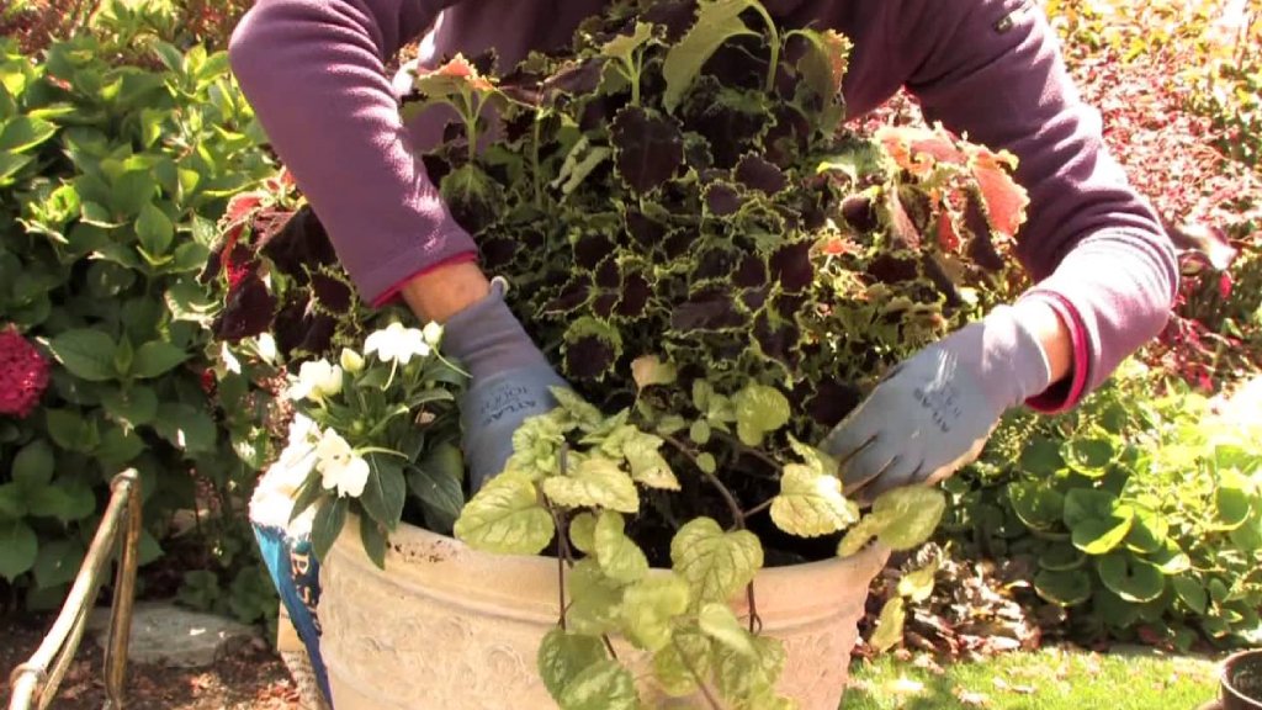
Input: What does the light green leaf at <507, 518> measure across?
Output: 0.06 metres
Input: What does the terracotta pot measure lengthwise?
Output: 0.38 metres
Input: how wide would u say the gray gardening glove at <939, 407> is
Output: 0.09 metres
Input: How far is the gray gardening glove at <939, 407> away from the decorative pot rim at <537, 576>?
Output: 0.33 metres
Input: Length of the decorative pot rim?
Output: 0.38 metres
